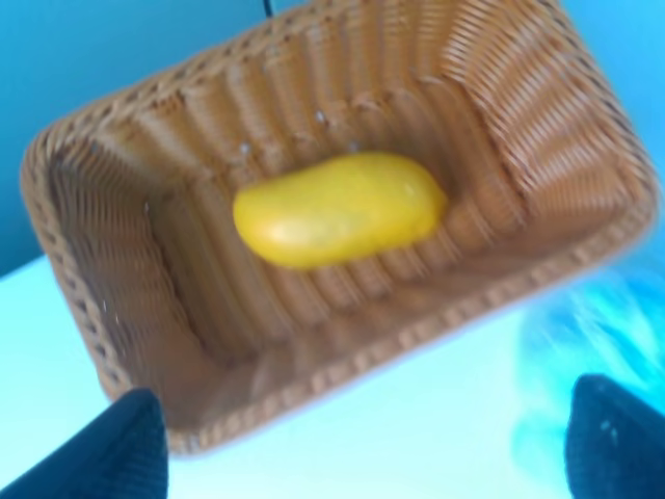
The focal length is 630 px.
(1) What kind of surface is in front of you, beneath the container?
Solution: A pale, smooth surface.
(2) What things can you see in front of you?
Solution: I can see a brown woven basket with a yellow mango-like fruit in it, some shiny blue material, and my dark gripper fingertips.
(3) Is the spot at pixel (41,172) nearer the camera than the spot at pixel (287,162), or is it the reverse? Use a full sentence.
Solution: Checking the spot at pixel (41,172) against the spot at pixel (287,162), the one with less depth is the spot at pixel (41,172).
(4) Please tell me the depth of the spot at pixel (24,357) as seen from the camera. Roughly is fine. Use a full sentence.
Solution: The z-distance from the camera to the spot at pixel (24,357) is 410 millimeters.
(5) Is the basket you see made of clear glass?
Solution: No, it's brown and woven.
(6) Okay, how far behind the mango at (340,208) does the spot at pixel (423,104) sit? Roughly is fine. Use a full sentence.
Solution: The distance from the camera to the spot at pixel (423,104) minus the distance to the mango at (340,208) comes out to 61 millimeters.
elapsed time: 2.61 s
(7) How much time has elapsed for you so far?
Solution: So far, 2.61 seconds have elapsed.
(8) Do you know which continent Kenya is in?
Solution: Yes, Kenya is in Africa.
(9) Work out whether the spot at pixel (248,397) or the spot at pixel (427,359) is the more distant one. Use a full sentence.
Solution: Between the spot at pixel (248,397) and the spot at pixel (427,359), the one lying at greater depth is the spot at pixel (427,359).
